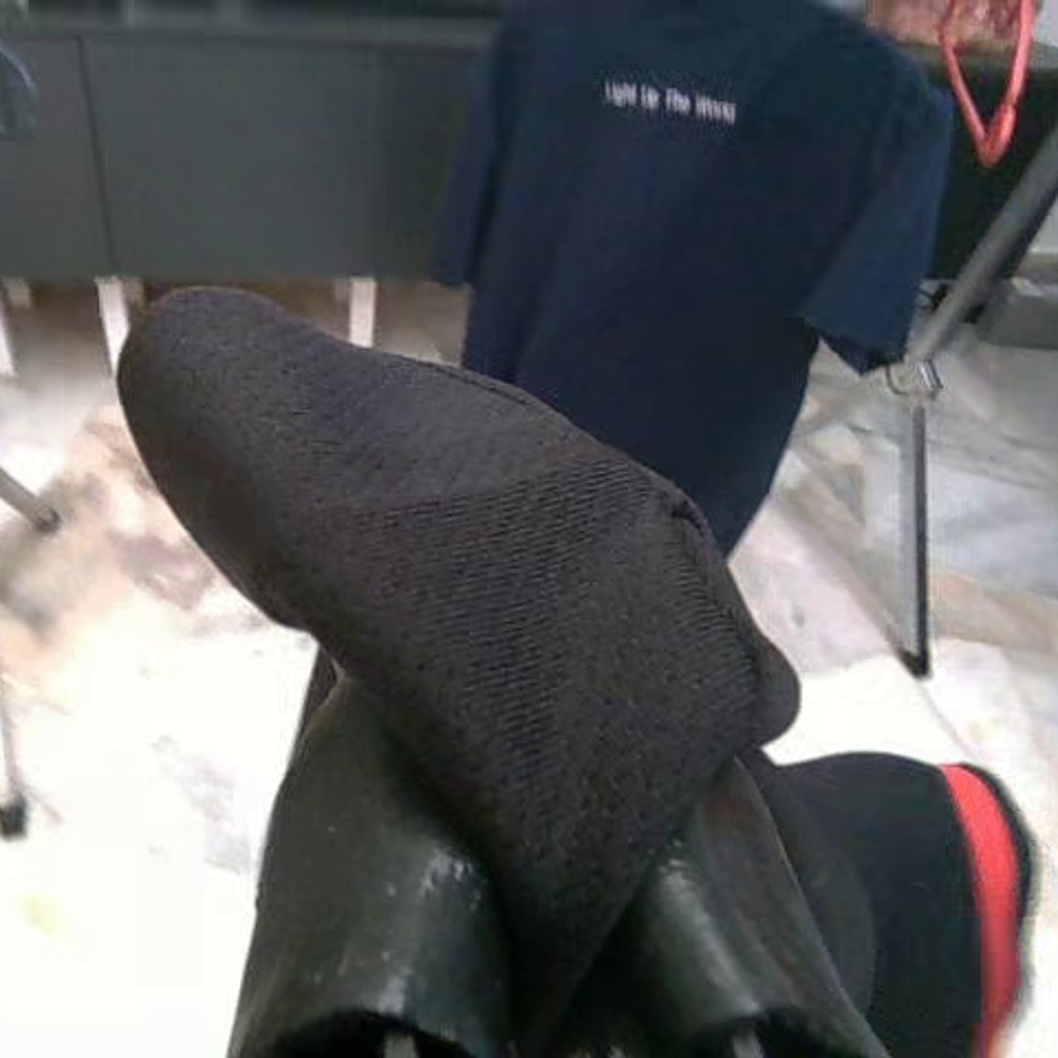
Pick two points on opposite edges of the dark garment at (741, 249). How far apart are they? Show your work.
Physical size ≈ 41.5 cm
Edges: (483, 66), (893, 356)
Size in the image = √((893 - 483)² + (356 - 66)²) = 502 px
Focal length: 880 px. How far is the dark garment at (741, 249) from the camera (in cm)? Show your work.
Depth = focal length · physical size / size in the image = 880 · 41.5 / 502 = 72.7 cm
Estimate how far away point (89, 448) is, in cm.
128.1
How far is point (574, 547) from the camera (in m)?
0.065
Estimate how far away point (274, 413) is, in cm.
7.4
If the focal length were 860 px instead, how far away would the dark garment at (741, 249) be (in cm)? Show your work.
Depth = focal length · physical size / size in the image = 860 · 41.5 / 502 = 71.1 cm
